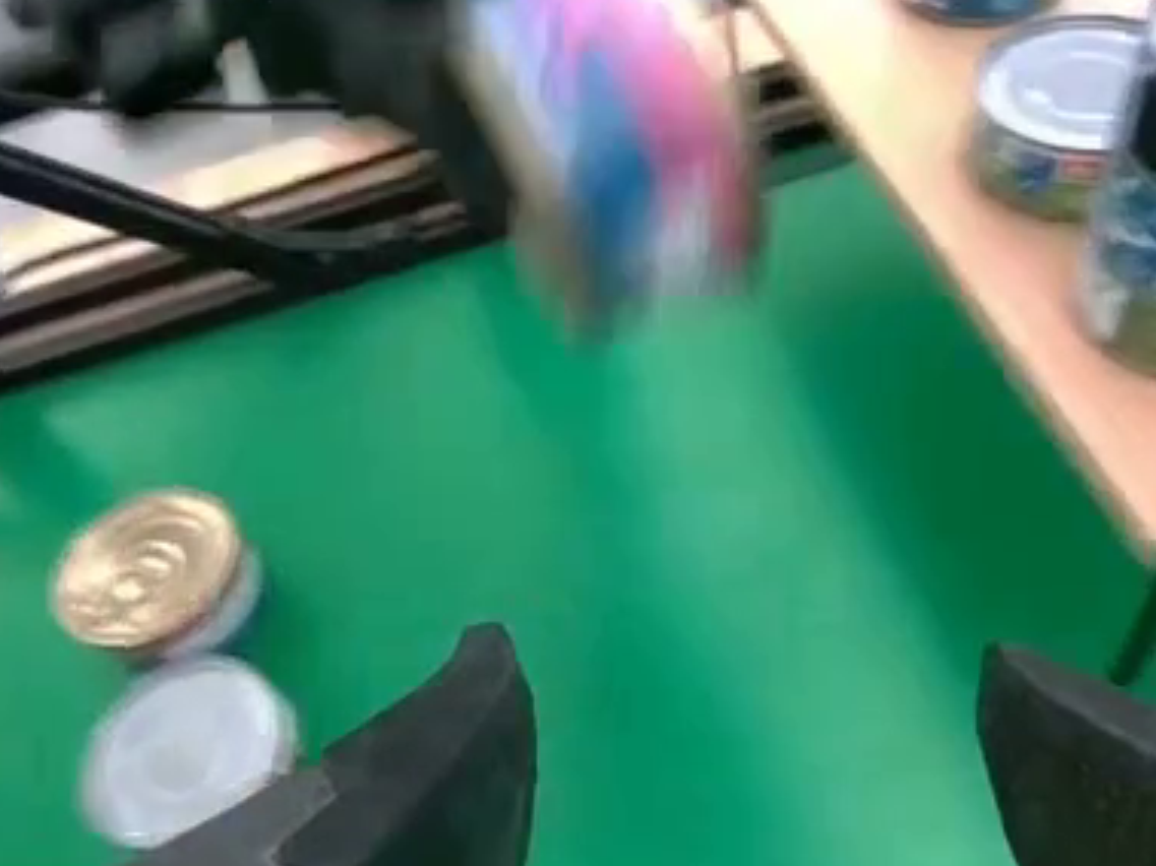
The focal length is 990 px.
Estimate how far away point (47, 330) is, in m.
0.619
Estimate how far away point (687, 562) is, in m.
0.478
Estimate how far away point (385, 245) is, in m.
0.617
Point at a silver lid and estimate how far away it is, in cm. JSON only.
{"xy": [190, 748], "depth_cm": 42.1}
